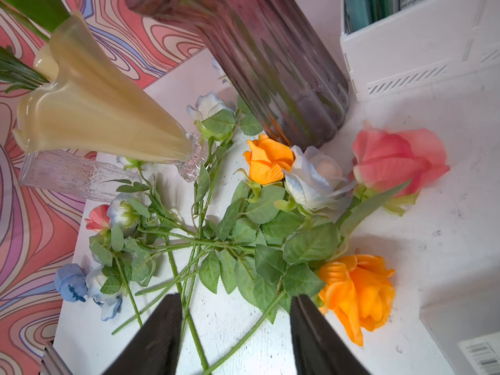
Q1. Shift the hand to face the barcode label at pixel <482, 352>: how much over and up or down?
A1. right 159 millimeters; down 65 millimeters

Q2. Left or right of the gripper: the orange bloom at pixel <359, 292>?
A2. right

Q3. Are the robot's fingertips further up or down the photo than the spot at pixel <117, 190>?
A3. down

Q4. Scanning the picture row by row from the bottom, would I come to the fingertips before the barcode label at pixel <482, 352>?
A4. no

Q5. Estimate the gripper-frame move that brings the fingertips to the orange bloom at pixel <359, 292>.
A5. right 92 millimeters; down 54 millimeters; forward 50 millimeters

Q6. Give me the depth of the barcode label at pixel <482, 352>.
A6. roughly 138 millimeters

